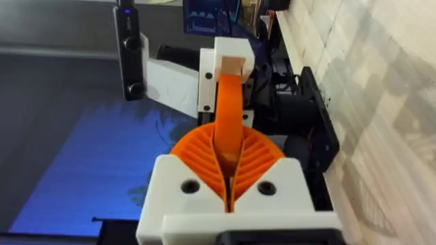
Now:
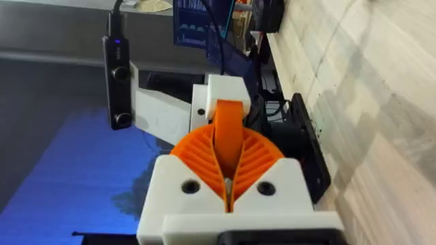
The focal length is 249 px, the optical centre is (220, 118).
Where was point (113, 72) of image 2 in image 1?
[124, 42]
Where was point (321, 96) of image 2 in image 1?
[330, 65]
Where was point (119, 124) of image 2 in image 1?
[132, 94]
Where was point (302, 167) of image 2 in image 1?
[312, 138]
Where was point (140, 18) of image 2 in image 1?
[151, 9]
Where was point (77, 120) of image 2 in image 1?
[93, 112]
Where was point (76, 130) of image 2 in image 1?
[92, 121]
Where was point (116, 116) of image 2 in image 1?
[129, 87]
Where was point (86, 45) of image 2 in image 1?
[99, 39]
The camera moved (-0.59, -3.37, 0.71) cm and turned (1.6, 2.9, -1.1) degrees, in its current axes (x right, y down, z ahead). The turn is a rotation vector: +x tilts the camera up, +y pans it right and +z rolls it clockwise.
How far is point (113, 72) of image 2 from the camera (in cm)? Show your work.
Same point in image 1: (124, 42)
Lens distortion: small
Corrected for the turn = (124, 42) rotated by (-1.6, -2.9, 1.1) degrees = (112, 46)
Shift in y = 46 - 72 = -26 px
Pixels from centre = 46 - 118 = -72 px
Depth = (focal length · move down - pixels from centre · move ahead) / shift = (249 · (-3.37) - (-72) · 0.71) / (-26) = (-839.13 - (-51.12)) / (-26) = -788.01 / (-26) = 30.3 cm
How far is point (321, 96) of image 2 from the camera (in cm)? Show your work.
Same point in image 1: (330, 65)
Lens distortion: small
Corrected for the turn = (330, 65) rotated by (-1.6, -2.9, 1.1) degrees = (316, 75)
Shift in y = 75 - 96 = -21 px
Pixels from centre = 75 - 118 = -43 px
Depth = (focal length · move down - pixels from centre · move ahead) / shift = (249 · (-3.37) - (-43) · 0.71) / (-21) = (-839.13 - (-30.53)) / (-21) = -808.6 / (-21) = 38.5 cm
